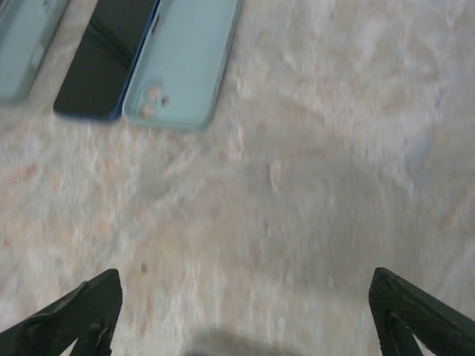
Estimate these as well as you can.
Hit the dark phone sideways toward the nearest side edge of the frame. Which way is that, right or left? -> left
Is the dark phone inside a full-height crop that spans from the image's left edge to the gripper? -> yes
